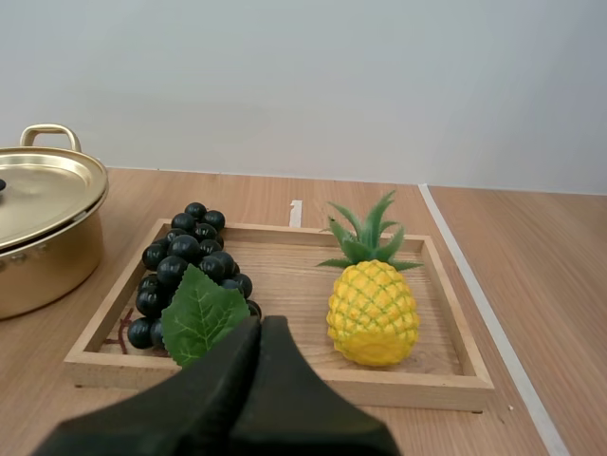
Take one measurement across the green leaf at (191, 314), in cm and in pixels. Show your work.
Physical size ≈ 4.5 cm
Edges: (162, 339), (223, 287)
Size in the image = √((223 - 162)² + (339 - 287)²) = 80 px
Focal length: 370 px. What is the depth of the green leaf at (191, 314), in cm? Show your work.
Depth = focal length · physical size / size in the image = 370 · 4.5 / 80 = 20.8 cm
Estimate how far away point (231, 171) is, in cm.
48.8
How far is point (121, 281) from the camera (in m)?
0.279
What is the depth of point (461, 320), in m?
0.265
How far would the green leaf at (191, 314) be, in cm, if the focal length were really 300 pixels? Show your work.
Depth = focal length · physical size / size in the image = 300 · 4.5 / 80 = 16.9 cm
